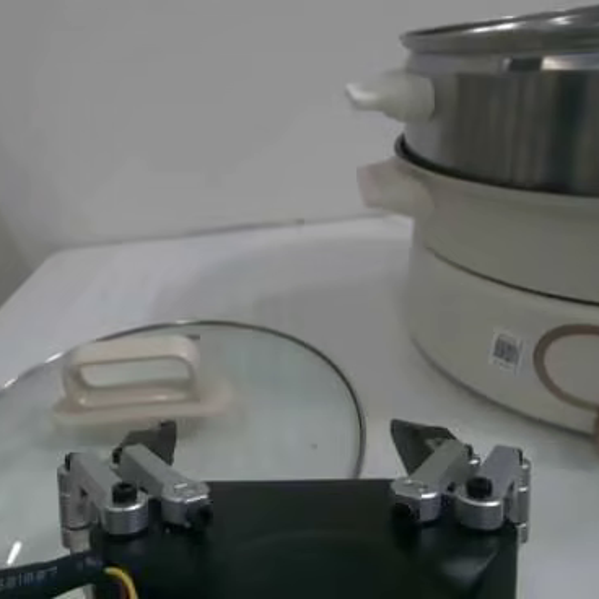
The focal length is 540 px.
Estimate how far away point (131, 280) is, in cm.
60.1
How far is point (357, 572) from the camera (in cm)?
13.2
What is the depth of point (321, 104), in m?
0.63
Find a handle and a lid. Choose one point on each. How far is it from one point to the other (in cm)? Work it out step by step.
Handle: at (91, 396), depth: about 36.0 cm
Lid: at (279, 425), depth: about 35.1 cm
Difference in the image plane: about 12.6 cm
Depth difference = 36.0 - 35.1 = 0.9 cm
Straight-line distance = sqrt(difference in the image plane^2 + depth difference^2) = sqrt(12.6^2 + 0.9^2) = 12.6 cm
